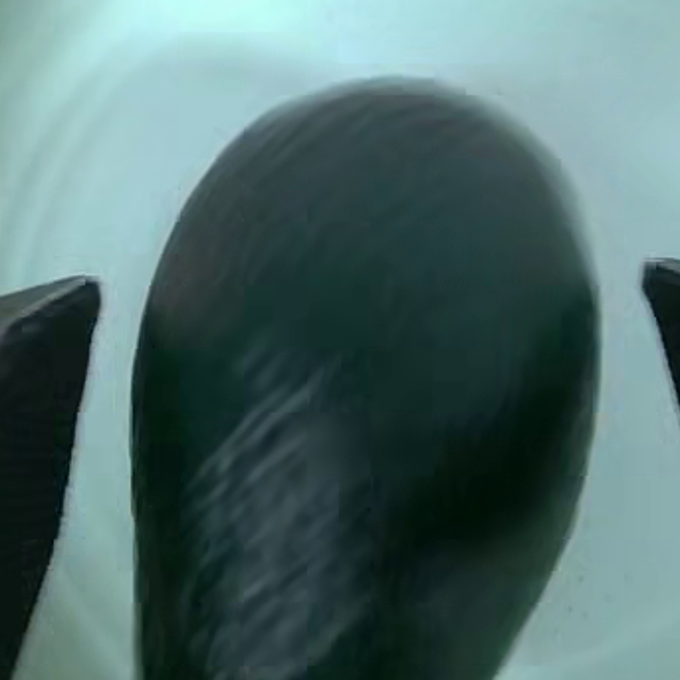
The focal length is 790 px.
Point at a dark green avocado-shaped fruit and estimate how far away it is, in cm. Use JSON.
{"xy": [367, 395], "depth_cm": 7.5}
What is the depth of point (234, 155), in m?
0.101
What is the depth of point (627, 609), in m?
0.109
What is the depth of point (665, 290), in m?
0.095
